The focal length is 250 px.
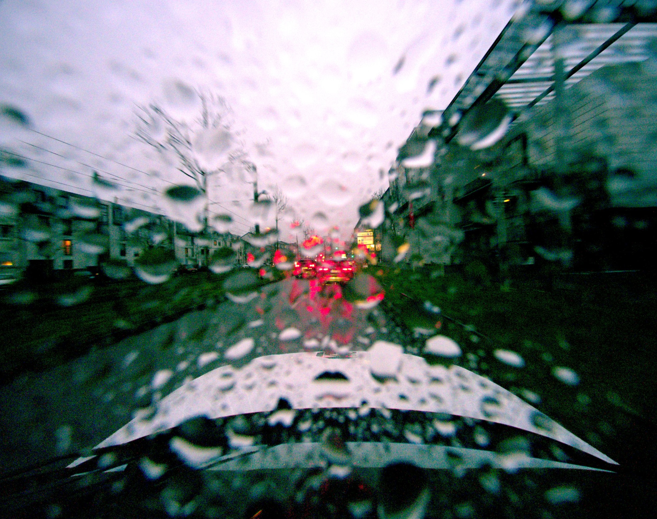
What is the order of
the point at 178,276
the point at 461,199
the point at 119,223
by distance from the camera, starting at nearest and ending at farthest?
the point at 178,276 → the point at 461,199 → the point at 119,223

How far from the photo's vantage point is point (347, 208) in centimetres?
3102

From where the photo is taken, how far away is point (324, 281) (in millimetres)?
11889

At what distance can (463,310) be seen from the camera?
19.9 ft

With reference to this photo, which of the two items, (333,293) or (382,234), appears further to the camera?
(382,234)

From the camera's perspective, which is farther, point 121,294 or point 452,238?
point 452,238

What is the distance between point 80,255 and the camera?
3615 cm

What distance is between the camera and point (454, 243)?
31.5m

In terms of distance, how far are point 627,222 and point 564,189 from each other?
1919cm

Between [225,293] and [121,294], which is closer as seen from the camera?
[225,293]

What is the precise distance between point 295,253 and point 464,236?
2300cm

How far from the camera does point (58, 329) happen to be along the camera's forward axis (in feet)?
16.5

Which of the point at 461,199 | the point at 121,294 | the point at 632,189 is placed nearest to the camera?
the point at 121,294

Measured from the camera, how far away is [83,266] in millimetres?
36378

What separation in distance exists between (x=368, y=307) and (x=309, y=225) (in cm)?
2470

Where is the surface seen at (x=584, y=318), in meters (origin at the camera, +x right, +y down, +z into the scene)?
(5.02, 1.18, 4.90)

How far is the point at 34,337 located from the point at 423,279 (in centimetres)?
1470

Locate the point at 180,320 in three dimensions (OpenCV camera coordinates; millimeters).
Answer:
(-4078, 1661, 6568)

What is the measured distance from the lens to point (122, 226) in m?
43.3

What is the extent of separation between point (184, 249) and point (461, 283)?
2590 inches

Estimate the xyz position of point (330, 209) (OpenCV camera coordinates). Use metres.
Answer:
(-0.36, -6.00, 30.82)

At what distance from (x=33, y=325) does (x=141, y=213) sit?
2158 inches

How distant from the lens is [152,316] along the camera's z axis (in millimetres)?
6290
